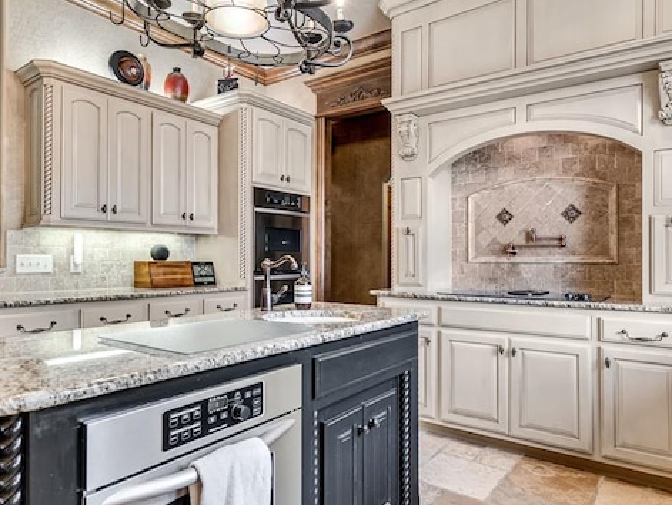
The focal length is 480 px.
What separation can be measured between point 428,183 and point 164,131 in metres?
2.05

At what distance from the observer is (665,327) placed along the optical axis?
2531mm

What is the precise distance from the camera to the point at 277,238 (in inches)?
165

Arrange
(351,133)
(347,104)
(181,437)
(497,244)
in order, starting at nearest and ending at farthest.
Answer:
(181,437)
(497,244)
(347,104)
(351,133)

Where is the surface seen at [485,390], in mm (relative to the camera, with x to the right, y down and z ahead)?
(949, 874, 3077)

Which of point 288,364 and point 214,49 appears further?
point 214,49

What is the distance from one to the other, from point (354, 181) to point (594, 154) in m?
2.57

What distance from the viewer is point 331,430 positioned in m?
1.61

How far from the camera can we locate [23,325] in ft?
8.73

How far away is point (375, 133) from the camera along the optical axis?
5.20m

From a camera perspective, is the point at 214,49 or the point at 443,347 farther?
the point at 443,347

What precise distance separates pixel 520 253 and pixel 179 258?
2790 mm

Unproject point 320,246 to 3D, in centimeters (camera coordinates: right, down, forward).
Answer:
(-16, -6, 466)

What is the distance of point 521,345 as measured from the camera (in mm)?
2943

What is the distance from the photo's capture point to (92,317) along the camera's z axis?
9.64 ft

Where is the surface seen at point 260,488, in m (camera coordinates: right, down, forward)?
(-0.20, 0.61, 1.24)

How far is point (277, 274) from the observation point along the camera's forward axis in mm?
4180

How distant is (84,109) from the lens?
3125mm

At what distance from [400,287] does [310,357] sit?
7.00 ft

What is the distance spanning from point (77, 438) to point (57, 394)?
0.11 metres

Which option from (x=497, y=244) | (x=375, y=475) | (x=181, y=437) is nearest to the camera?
(x=181, y=437)

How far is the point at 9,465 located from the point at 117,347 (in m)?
0.50
